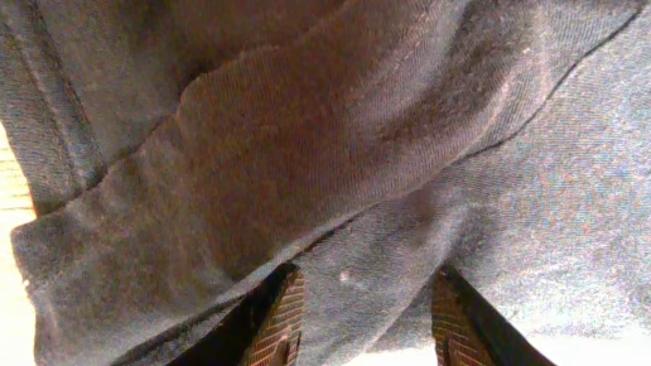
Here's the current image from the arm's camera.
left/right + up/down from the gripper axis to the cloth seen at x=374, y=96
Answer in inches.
right 0.1, up 1.7
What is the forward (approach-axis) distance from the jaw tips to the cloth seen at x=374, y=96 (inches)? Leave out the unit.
0.4
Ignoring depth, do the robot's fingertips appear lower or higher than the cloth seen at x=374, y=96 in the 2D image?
lower
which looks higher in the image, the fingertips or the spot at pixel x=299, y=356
the fingertips
